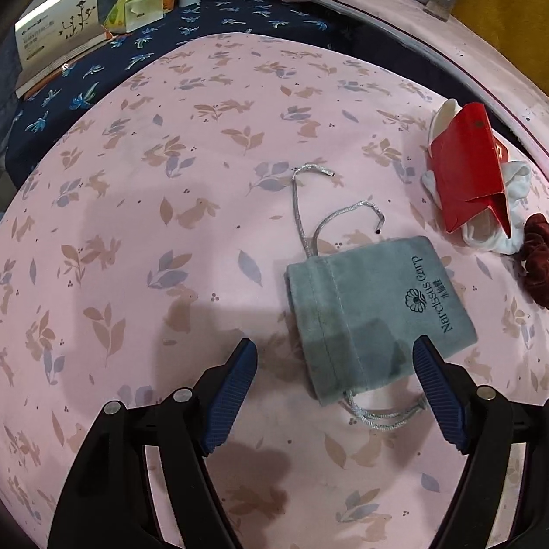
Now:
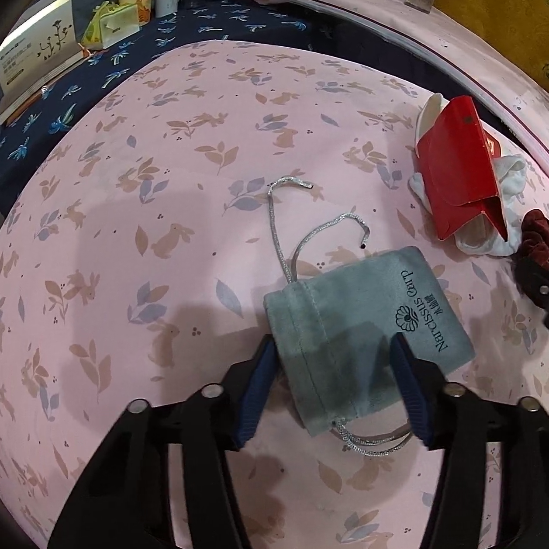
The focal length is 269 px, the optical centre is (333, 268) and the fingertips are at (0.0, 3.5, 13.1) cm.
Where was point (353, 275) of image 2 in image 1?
[368, 256]
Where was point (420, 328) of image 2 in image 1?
[428, 310]
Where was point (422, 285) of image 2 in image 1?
[431, 271]
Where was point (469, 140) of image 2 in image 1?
[479, 143]
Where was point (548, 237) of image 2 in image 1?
out of view
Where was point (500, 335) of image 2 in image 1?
[500, 327]
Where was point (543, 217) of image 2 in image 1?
[545, 221]
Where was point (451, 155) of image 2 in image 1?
[462, 155]
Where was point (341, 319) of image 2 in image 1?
[356, 295]
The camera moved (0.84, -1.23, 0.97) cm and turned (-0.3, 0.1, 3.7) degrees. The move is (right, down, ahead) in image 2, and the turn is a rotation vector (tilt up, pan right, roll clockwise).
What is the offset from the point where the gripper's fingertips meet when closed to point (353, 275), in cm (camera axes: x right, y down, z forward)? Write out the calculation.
Match in image 1: (368, 256)
Lens distortion: small
Corrected for the turn = (368, 256) rotated by (0.3, -0.1, -3.7) degrees = (367, 252)
Shift in y = 252 − 275 = -23 px
Pixels from centre = 252 − 268 = -16 px
Depth = (focal length × move down − pixels from centre × move ahead) ÷ shift = (269 × (-1.23) − (-16) × 0.97) ÷ (-23) = (-330.87 − (-15.52)) ÷ (-23) = -315.35 ÷ (-23) = 13.7 cm
Right of the camera = (x − centre x) × depth ÷ focal length = (353 − 333) × 13.7 ÷ 269 = 1.0 cm
Down from the camera = (y − centre y) × depth ÷ focal length = (275 − 268) × 13.7 ÷ 269 = 0.4 cm
Offset = (right, down, depth) − fingertips = (1.0, 0.4, 13.7) − (0.0, 3.5, 13.1) = (1.0, -3.1, 0.6) cm
Between the fingers? no
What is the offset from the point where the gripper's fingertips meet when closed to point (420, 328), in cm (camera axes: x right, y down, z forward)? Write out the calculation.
Match in image 1: (428, 310)
Lens distortion: small
Corrected for the turn = (428, 310) rotated by (0.3, -0.1, -3.7) degrees = (430, 302)
Shift in y = 302 − 328 = -26 px
Pixels from centre = 302 − 268 = 34 px
Depth = (focal length × move down − pixels from centre × move ahead) ÷ shift = (269 × (-1.23) − 34 × 0.97) ÷ (-26) = (-330.87 − 32.98) ÷ (-26) = -363.85 ÷ (-26) = 14.0 cm
Right of the camera ≈ 4.8 cm
Down from the camera ≈ 3.3 cm
Offset = (right, down, depth) − fingertips = (4.8, 3.3, 14.0) − (0.0, 3.5, 13.1) = (4.8, -0.2, 0.9) cm
Between the fingers? maybe
